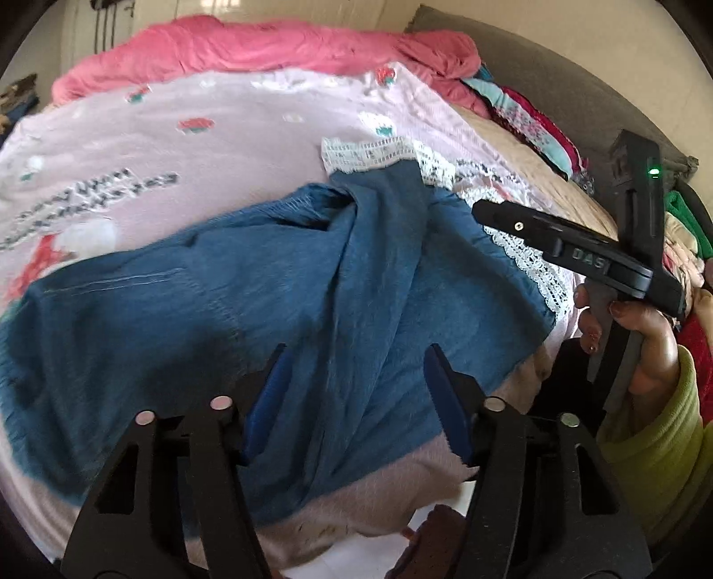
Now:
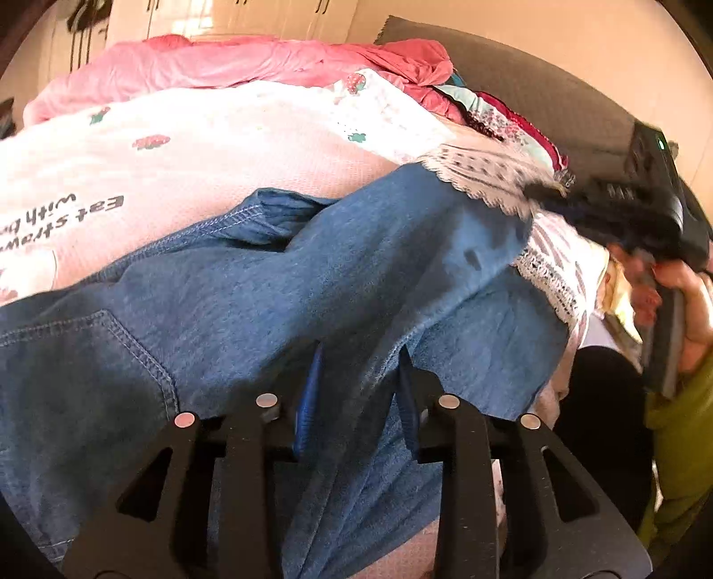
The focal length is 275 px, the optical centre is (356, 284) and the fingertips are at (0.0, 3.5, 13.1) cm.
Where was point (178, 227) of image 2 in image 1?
[234, 207]
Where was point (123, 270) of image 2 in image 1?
[193, 237]
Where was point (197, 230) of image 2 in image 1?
[256, 210]
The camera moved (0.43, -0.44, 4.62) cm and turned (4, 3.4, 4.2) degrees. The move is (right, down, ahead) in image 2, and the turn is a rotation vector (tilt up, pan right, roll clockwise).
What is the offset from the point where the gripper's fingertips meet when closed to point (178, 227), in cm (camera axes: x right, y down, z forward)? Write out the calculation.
In image 1: (234, 207)
Lens distortion: too large to triangulate
Depth by eye ≈ 17.3 cm
Right of the camera ≈ -13.4 cm
Down from the camera ≈ -4.2 cm
Offset = (right, down, depth) − fingertips = (-13.4, -4.2, 17.3) − (0.0, 3.5, 13.1) = (-13.4, -7.7, 4.2) cm
Between the fingers? no
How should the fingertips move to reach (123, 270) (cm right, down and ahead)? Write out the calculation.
In image 1: (193, 237)
Lens distortion: too large to triangulate
Depth by eye ≈ 11.2 cm
Right of the camera ≈ -13.0 cm
Down from the camera ≈ -0.8 cm
Offset = (right, down, depth) − fingertips = (-13.0, -0.8, 11.2) − (0.0, 3.5, 13.1) = (-13.0, -4.3, -1.9) cm
Between the fingers? no
